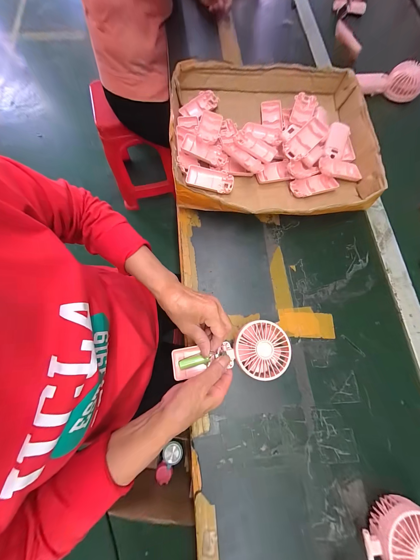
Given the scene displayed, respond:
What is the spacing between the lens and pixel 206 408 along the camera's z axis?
0.863 ft

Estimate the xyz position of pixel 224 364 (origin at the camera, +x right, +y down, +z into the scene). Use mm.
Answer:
(21, 127, 296)

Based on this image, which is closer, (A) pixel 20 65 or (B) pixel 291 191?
(B) pixel 291 191

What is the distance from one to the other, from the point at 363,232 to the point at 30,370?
0.564 metres

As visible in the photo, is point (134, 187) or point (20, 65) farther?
point (20, 65)

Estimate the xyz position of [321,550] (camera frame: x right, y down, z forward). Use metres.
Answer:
(0.157, 0.381, 0.277)

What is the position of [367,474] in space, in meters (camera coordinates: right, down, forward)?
(0.241, 0.298, 0.301)

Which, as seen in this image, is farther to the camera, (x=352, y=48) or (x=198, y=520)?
(x=352, y=48)

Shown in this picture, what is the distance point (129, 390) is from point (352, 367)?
1.265 feet

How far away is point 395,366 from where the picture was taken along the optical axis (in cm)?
34.2

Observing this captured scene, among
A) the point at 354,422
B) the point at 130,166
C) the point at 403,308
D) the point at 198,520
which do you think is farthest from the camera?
the point at 130,166

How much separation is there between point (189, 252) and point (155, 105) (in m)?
0.622

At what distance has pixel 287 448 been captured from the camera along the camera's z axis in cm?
30.8

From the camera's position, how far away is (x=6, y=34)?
1.453 metres

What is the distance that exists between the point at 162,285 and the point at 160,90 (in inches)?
27.79

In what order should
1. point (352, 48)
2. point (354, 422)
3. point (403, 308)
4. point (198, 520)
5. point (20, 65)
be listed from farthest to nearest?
point (20, 65) > point (352, 48) > point (403, 308) > point (354, 422) > point (198, 520)

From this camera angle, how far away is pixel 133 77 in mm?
578

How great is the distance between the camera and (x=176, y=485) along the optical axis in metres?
0.682

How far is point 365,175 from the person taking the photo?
15.84 inches

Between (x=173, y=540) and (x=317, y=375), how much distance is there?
108.7cm

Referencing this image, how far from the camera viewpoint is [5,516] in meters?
0.162

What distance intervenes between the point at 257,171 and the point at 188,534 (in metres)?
1.369

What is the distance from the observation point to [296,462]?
0.302 meters
